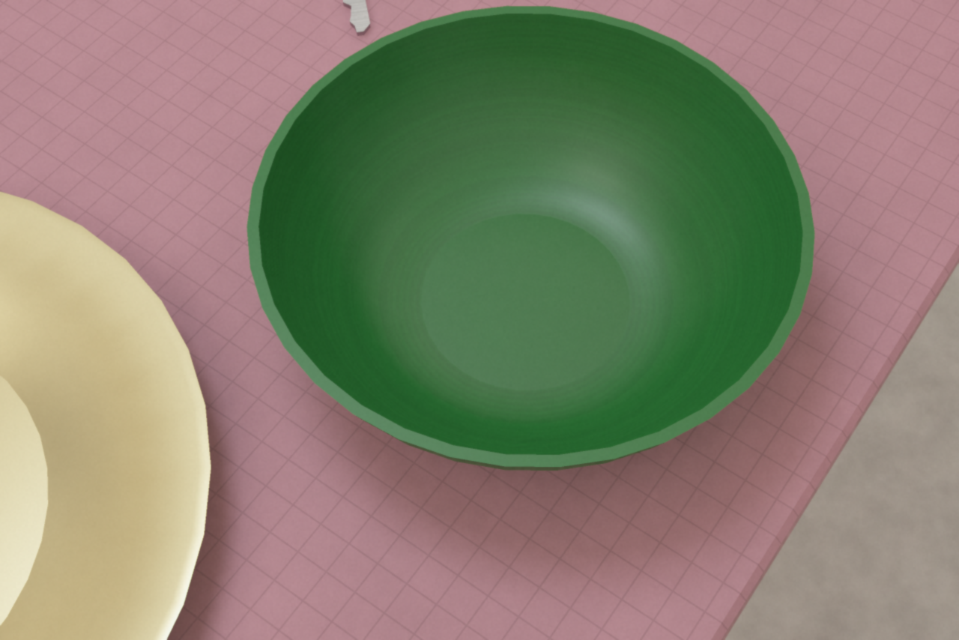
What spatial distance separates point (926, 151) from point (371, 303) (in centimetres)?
17.9

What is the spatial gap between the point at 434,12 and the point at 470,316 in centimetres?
12.2

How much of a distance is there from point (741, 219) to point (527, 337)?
0.067m

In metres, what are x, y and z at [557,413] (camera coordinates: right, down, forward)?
(0.021, 0.025, 0.344)

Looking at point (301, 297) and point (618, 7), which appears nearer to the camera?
point (301, 297)

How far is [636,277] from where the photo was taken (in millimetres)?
367

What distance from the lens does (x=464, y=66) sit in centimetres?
37.1

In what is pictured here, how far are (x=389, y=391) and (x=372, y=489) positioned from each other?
1.04 inches

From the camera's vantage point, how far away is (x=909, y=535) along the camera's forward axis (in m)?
1.290

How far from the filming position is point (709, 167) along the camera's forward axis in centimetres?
36.0

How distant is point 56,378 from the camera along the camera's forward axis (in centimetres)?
34.6

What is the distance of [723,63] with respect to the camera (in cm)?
41.5

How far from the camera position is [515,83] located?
37.6 centimetres

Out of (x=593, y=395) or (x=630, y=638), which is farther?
(x=593, y=395)

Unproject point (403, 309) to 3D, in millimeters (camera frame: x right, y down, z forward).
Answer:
(-21, -3, 361)

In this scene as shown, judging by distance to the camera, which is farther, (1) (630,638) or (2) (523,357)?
(2) (523,357)

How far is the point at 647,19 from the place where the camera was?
42.5 cm
